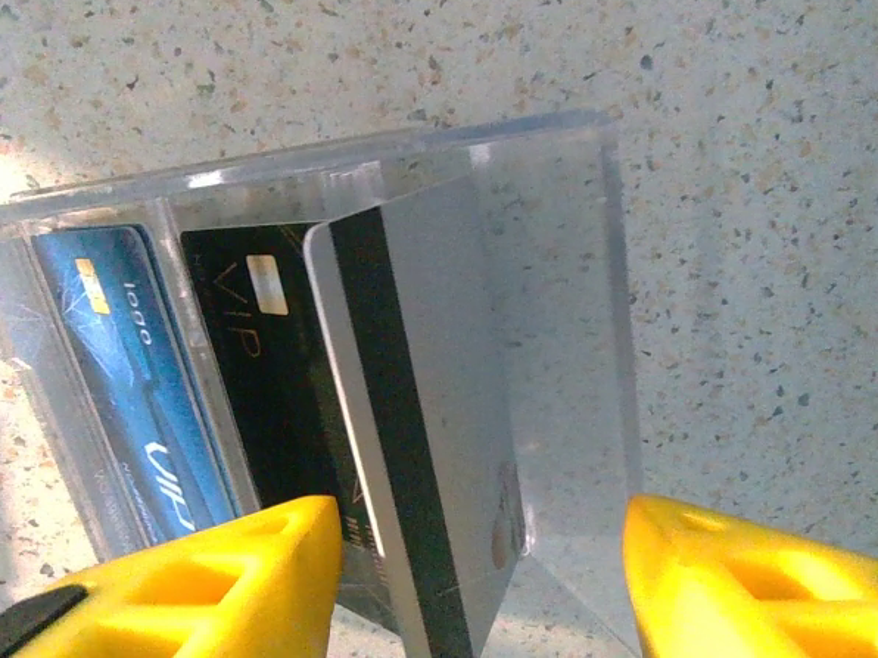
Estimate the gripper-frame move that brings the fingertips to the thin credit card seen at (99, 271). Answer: Left 6.9 cm; up 3.3 cm; forward 2.8 cm
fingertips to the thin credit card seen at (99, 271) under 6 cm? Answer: No
